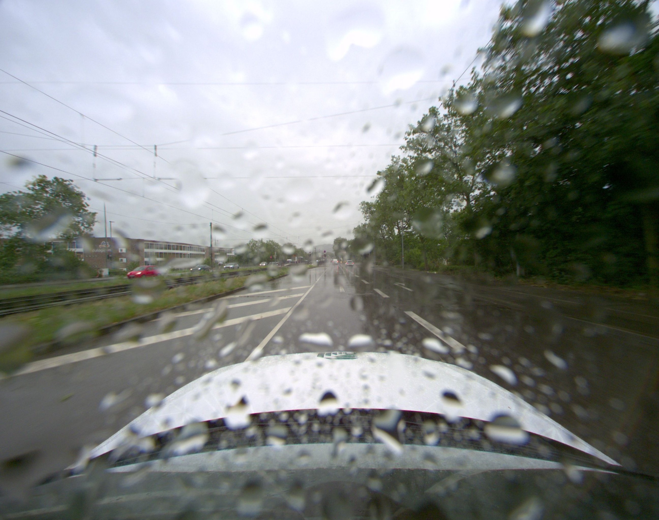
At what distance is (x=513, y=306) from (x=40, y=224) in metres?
38.2

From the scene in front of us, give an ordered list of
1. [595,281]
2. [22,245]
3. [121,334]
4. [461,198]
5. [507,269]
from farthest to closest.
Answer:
[22,245] > [461,198] > [507,269] > [595,281] > [121,334]

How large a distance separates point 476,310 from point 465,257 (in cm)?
1518

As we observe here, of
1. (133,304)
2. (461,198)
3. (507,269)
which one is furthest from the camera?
(461,198)

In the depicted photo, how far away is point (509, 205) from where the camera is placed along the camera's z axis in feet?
39.2

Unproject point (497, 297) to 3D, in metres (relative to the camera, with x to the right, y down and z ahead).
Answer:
(5.89, 1.39, 8.87)

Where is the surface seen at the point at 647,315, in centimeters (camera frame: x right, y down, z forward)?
(722, 129, 568)

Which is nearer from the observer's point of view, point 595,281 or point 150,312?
point 150,312

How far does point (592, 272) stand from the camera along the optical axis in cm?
976

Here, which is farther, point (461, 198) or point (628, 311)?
point (461, 198)

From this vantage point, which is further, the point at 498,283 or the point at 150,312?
the point at 498,283

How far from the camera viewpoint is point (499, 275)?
14.6 metres

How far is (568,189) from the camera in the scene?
9329 millimetres

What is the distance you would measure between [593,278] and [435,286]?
20.1ft

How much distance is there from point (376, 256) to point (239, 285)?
54.9m

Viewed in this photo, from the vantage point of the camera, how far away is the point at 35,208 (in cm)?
2595

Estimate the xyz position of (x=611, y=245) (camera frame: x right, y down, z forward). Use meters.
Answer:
(9.95, -0.46, 8.86)

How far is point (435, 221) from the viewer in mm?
25979

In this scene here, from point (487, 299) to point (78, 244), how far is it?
41.3 metres

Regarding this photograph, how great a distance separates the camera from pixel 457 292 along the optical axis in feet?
37.1

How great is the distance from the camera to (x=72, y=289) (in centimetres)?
1323

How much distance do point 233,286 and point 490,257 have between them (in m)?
15.7

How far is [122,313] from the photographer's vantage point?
6.09 metres
